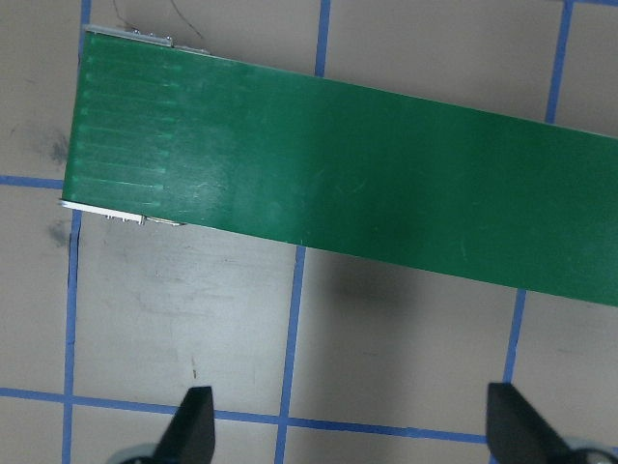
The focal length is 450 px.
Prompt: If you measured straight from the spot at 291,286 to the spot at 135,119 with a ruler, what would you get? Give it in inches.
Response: Approx. 8.8 in.

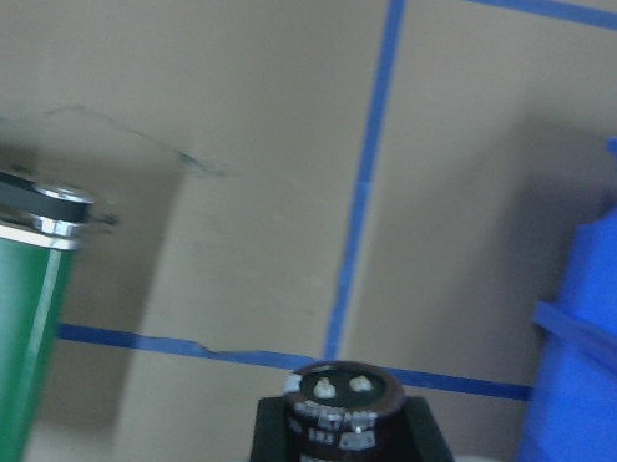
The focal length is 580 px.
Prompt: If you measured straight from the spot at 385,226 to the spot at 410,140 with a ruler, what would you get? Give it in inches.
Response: Approx. 2.2 in.

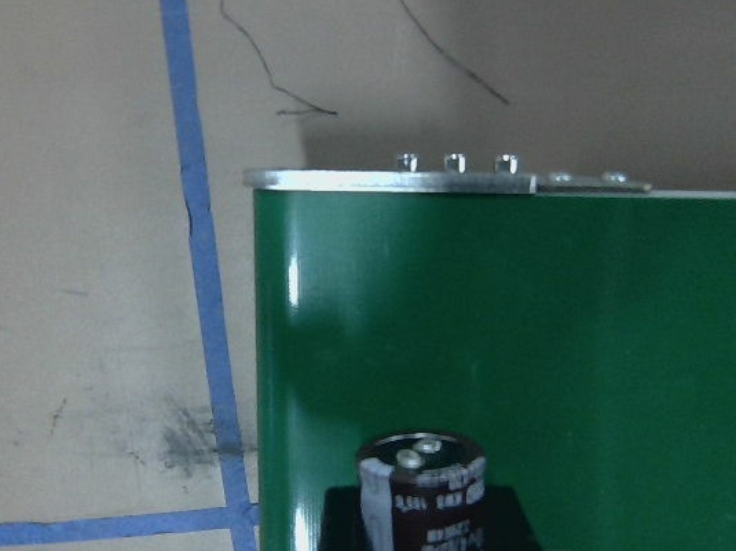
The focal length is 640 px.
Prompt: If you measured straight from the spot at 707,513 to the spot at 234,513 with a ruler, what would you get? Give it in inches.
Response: Approx. 7.2 in.

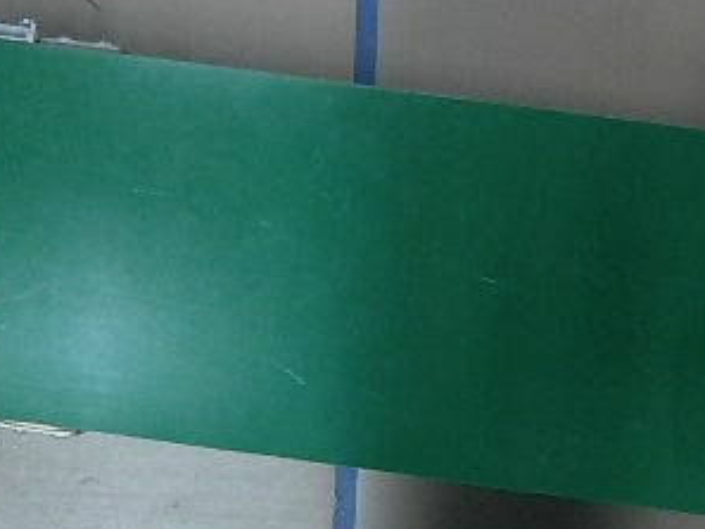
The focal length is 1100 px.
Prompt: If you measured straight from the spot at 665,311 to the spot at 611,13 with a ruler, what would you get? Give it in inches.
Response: Approx. 5.9 in.

